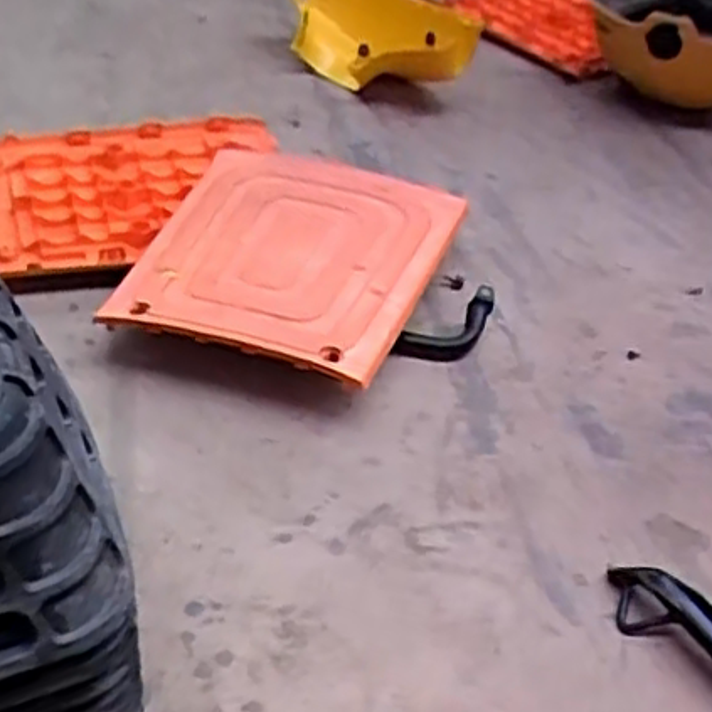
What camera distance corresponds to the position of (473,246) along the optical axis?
1.037 metres

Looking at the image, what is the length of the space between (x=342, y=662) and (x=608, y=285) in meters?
0.561

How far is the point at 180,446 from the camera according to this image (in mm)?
756

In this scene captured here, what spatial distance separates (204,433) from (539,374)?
0.316m

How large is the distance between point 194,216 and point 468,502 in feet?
1.311

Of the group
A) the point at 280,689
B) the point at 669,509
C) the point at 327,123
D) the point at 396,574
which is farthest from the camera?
the point at 327,123

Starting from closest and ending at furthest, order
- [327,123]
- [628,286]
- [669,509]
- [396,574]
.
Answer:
[396,574] → [669,509] → [628,286] → [327,123]

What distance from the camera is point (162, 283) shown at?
2.717 feet

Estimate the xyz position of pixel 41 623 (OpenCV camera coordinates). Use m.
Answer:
(-0.149, 0.126, 0.449)

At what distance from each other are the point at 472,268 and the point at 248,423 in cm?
32.2

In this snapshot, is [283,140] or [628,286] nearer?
[628,286]

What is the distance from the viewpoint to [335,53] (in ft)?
4.413

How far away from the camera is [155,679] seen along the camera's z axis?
1.969 feet

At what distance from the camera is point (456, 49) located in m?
1.156

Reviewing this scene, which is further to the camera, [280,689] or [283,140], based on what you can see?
[283,140]

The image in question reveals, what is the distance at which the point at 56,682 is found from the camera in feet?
1.531

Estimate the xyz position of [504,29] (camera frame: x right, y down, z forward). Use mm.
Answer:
(249, -550, 1651)

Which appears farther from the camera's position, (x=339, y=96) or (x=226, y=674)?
(x=339, y=96)

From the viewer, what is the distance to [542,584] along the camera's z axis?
0.685 metres

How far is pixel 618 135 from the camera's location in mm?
1258

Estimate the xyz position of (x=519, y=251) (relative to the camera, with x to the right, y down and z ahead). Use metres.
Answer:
(0.173, -0.110, 1.030)

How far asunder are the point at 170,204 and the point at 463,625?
22.06 inches

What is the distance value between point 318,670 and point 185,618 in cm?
9.6
